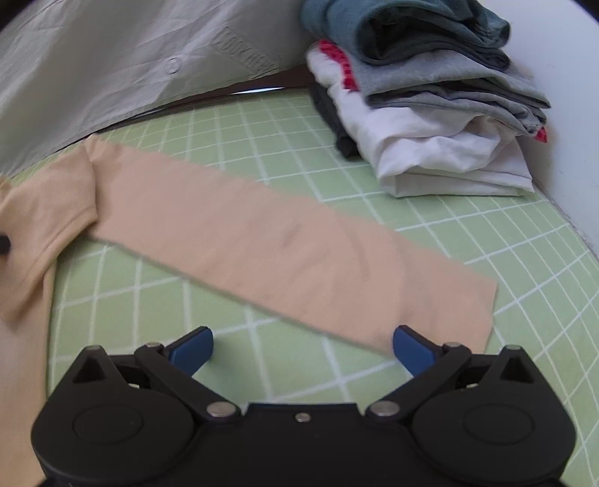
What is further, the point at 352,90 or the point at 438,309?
the point at 352,90

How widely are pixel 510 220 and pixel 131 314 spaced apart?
33.9 cm

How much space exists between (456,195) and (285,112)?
0.258 metres

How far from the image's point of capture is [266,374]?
0.137 meters

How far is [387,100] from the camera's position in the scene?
205 mm

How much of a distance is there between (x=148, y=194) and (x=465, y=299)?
284 mm

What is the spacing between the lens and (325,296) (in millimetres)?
169

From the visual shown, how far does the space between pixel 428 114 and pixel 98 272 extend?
308 mm

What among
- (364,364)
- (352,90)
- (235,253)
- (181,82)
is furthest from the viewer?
(181,82)

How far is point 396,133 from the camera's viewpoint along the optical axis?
19.8 cm

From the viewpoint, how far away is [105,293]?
0.536ft

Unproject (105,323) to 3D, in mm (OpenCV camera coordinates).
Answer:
(-135, 43, 149)

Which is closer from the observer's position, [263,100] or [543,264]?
[543,264]

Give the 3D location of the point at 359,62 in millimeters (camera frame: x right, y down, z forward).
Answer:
(50, -185, 212)

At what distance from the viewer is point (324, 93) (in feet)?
1.093

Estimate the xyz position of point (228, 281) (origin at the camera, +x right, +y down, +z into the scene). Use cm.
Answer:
(-5.0, 1.5, 17.4)

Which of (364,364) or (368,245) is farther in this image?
(368,245)

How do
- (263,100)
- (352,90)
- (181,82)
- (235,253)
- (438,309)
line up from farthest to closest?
(263,100) > (181,82) > (352,90) > (235,253) > (438,309)

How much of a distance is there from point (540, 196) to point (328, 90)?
0.319 meters

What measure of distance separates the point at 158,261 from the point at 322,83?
0.299 meters

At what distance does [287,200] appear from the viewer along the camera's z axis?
0.743ft

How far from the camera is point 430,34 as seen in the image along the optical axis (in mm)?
185

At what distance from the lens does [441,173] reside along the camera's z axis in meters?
0.224
